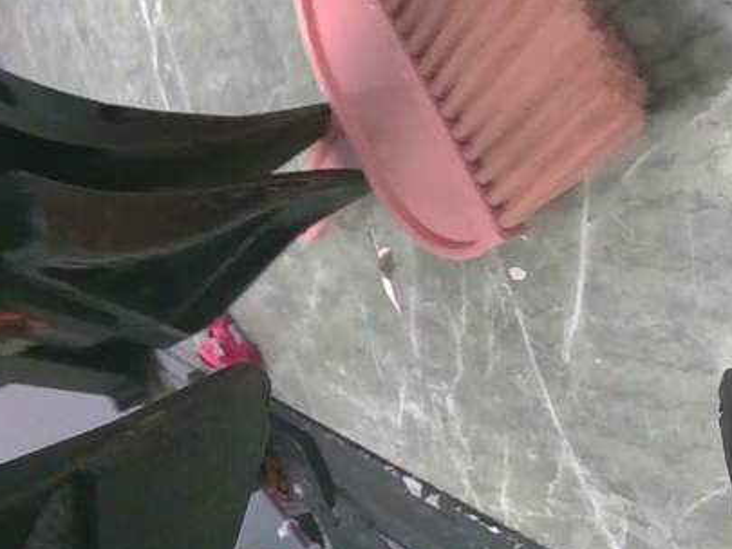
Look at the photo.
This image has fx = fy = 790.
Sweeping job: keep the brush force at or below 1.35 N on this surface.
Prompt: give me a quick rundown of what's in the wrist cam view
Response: The gripper's dark fingers come in from the left and are at a brush, which is over a flat stone-look surface. A few small pale bits are scattered on the surface. A dark edge with light flecks runs along the bottom, and a small bright object is partly hidden behind the fingers.

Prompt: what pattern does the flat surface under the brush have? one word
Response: Veined

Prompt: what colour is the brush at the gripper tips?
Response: Pink, with duller pink bristles

Prompt: Range to the spot at pixel (255,163)? Report lengths in centimetres.
Response: The spot at pixel (255,163) sits about 25.0 cm away.

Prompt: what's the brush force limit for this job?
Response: The brush force limit is 1.35 N.

Prompt: depth check: the brush at (463,49) vs the spot at pixel (427,275), which is farther
Response: It would be the spot at pixel (427,275).

